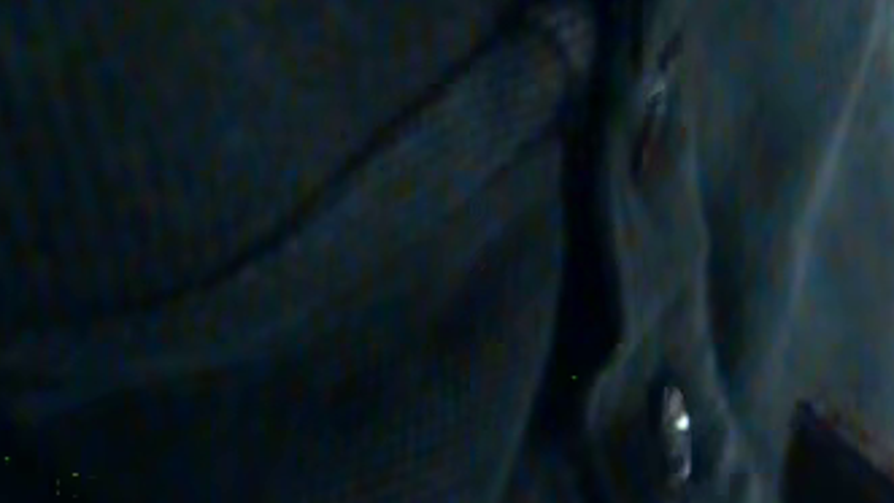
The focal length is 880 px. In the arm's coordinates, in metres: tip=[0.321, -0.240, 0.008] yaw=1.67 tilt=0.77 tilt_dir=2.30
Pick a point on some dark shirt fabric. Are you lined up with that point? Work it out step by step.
Dark shirt fabric: pixel (474, 101)
Going straight down, the gripper lands at: (396, 418)
Offset right in the image ≈ 0.016 m
Offset up in the image ≈ 0.039 m
Image right, in the arm's axes = (cos(yaw), sin(yaw)) = (cos(1.67), sin(1.67)) = (-0.099, 0.995)
Image up, in the arm's axes = (-sin(yaw), cos(yaw)) = (-0.995, -0.099)
Move = offset right · image right + offset up · image up = 0.016 · (-0.099, 0.995) + 0.039 · (-0.995, -0.099) = (-0.040, 0.012) m
New position = tip + move = (0.321, -0.240) + (-0.040, 0.012) = (0.281, -0.228) m
Length of the move = √((-0.040)² + 0.012²) = 0.042 m
Lined up (within 0.02 m)? 0.042 ≥ 0.02, so no
